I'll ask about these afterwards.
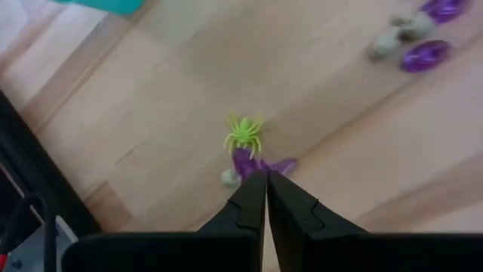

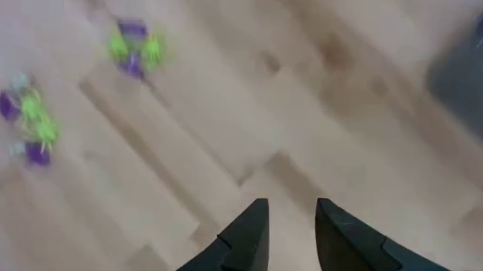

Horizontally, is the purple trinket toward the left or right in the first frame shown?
right
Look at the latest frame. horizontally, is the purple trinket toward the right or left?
left
